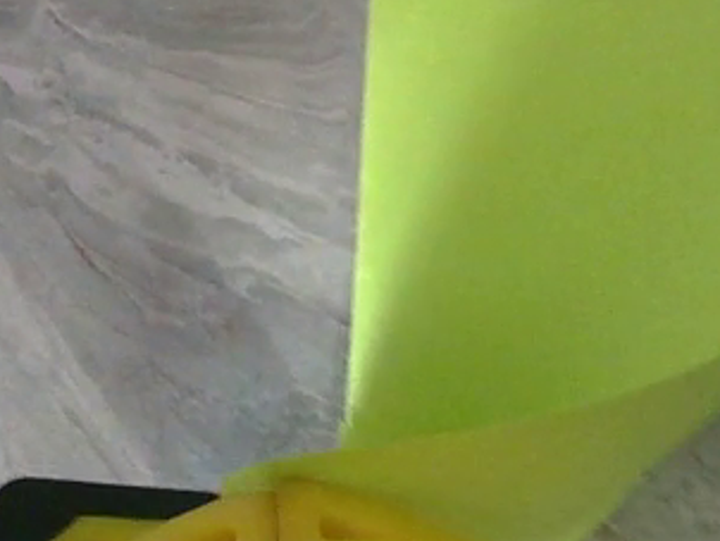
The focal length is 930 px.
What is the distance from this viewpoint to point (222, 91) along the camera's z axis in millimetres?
166

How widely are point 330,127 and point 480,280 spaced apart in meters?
0.04

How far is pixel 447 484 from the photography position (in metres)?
0.10

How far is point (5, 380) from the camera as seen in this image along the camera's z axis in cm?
30.0

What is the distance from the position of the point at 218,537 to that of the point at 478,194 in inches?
2.20

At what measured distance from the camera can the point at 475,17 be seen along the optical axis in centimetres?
11.4

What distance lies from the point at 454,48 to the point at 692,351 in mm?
46

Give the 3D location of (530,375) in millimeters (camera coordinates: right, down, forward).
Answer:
(20, 12, 118)

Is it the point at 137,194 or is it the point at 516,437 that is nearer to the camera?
the point at 516,437

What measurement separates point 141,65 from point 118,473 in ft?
0.38

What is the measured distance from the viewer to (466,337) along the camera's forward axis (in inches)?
4.91

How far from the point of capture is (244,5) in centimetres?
15.4

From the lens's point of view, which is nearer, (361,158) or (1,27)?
(361,158)

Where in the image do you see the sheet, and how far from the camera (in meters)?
(671, 86), 0.096 meters

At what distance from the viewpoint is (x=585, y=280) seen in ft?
0.36

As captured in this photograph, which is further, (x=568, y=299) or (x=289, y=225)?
(x=289, y=225)

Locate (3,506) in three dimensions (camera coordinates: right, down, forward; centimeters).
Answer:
(-5.6, 3.7, 14.6)

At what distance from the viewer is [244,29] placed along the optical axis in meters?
0.16
